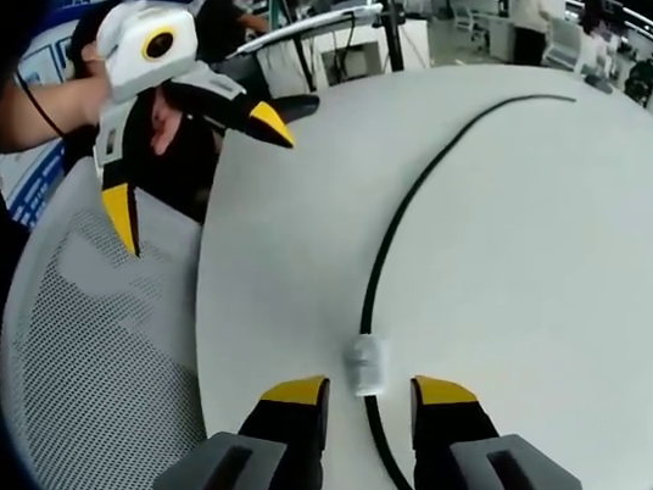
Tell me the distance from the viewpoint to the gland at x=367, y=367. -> ~0.118 meters.
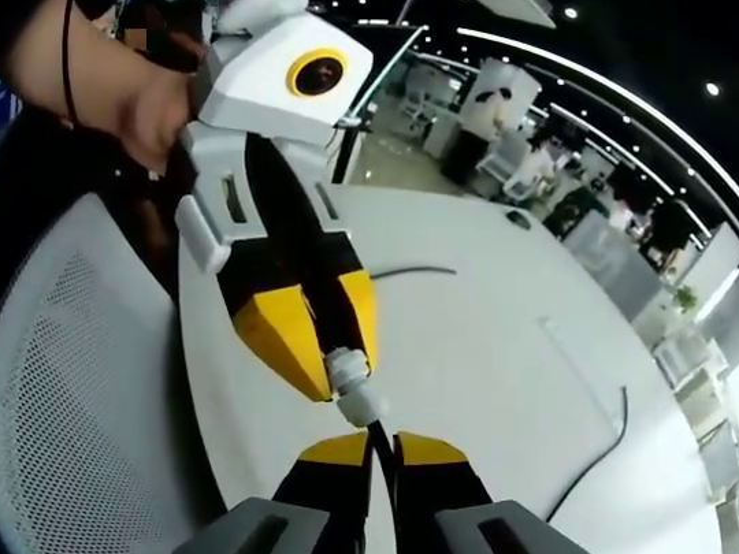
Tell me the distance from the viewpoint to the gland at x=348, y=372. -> ~0.109 meters.
